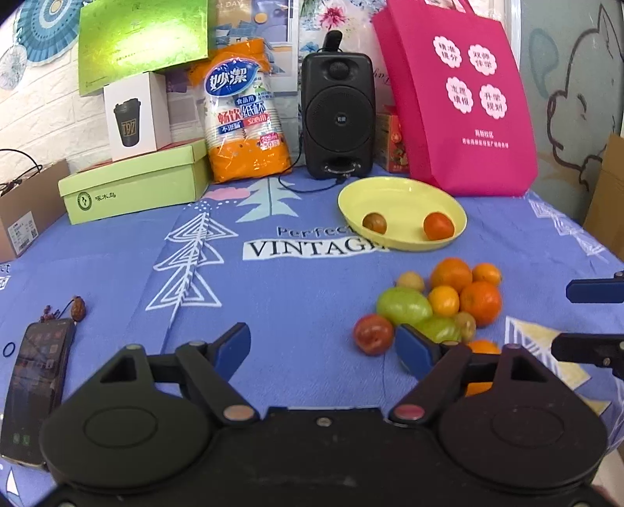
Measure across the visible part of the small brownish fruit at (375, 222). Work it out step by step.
Real size ≈ 3.0 cm
Opposite edges: (364, 217), (386, 227)
Size in the image = √((386 − 364)² + (227 − 217)²) = 24 px
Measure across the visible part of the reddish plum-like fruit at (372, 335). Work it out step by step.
Real size ≈ 3.2 cm
Opposite edges: (362, 353), (383, 317)
Size in the image = √((383 − 362)² + (353 − 317)²) = 42 px
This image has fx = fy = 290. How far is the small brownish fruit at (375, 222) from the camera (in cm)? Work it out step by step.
Distance = focal length × real size / size in the image = 290 × 3.0 / 24 = 36.2 cm
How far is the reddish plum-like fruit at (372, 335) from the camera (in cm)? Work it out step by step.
Distance = focal length × real size / size in the image = 290 × 3.2 / 42 = 22.1 cm
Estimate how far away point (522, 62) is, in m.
0.521
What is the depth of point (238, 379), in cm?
19.6
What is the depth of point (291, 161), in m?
0.536
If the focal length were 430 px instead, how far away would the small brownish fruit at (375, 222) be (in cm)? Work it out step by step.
Distance = focal length × real size / size in the image = 430 × 3.0 / 24 = 53.8 cm
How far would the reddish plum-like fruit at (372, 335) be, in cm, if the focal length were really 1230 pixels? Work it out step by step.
Distance = focal length × real size / size in the image = 1230 × 3.2 / 42 = 93.7 cm
